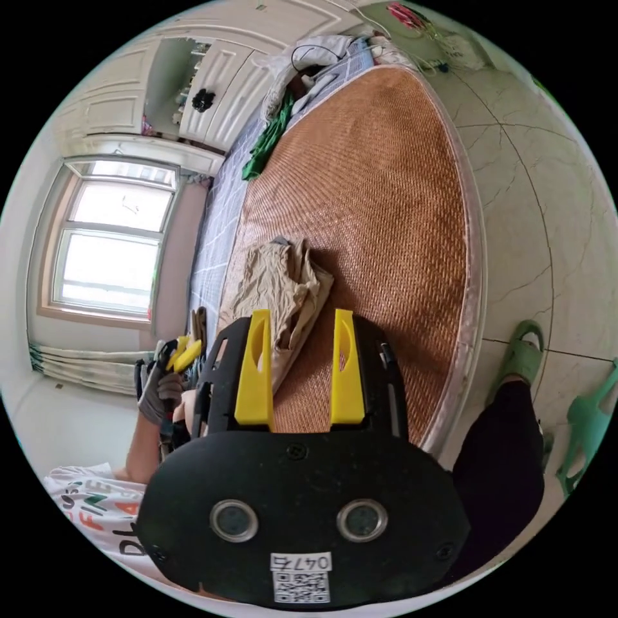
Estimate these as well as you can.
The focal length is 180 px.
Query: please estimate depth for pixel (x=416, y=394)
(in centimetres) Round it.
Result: I'd say 16 centimetres.
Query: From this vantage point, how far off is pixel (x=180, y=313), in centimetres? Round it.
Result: Roughly 217 centimetres.
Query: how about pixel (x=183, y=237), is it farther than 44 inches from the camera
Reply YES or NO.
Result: YES
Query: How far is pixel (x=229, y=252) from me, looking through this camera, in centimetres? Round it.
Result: Roughly 82 centimetres from the viewpoint.
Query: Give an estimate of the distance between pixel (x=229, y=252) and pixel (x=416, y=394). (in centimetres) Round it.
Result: Around 92 centimetres, point to point.
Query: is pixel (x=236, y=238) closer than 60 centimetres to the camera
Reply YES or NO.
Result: NO
